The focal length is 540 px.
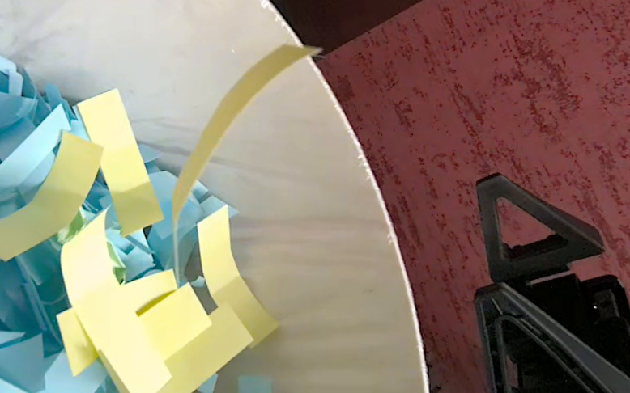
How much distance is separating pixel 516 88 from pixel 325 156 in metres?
0.601

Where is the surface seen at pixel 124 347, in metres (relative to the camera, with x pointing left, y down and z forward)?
(0.068, 0.050, 0.189)

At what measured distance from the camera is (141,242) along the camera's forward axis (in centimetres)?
23.5

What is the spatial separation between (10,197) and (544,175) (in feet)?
2.371

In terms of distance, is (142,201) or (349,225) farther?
(349,225)

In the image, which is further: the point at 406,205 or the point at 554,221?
the point at 406,205

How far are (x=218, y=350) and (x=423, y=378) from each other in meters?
0.080

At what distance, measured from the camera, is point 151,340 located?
21.6 centimetres

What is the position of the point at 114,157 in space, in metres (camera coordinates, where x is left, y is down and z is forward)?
(0.091, -0.016, 0.233)

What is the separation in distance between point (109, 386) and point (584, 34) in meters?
0.726

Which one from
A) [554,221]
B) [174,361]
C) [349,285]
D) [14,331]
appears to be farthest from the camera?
[554,221]

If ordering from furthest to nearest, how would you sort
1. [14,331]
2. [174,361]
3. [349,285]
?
[349,285] → [174,361] → [14,331]

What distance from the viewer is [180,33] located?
244mm

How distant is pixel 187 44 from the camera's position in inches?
9.80

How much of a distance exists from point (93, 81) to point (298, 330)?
15.4cm

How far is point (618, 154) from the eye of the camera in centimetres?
75.5

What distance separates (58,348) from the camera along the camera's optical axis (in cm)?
19.1

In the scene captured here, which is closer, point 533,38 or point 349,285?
point 349,285

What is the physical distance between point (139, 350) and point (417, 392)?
10.8cm

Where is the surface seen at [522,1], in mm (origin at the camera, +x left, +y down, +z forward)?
(-259, -244, 781)

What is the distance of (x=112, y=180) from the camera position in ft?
0.769

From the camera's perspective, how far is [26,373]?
0.178m

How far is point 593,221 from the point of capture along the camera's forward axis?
0.778m
